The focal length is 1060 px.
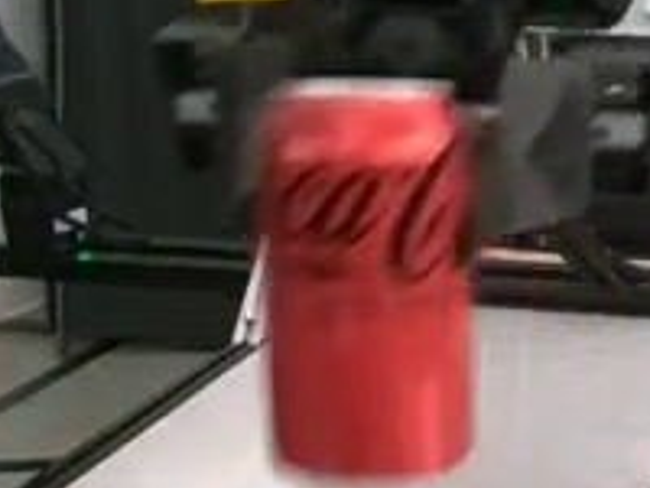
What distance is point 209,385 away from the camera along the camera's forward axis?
0.664 metres

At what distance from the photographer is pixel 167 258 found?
2.922 ft

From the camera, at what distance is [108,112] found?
323.1cm

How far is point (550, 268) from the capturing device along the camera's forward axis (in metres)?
0.818

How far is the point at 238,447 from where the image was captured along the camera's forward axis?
0.569 metres

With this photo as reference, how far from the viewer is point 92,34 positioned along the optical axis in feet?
10.425

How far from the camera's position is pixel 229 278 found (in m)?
0.843

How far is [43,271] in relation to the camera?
0.927 m

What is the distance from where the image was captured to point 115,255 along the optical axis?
36.31 inches
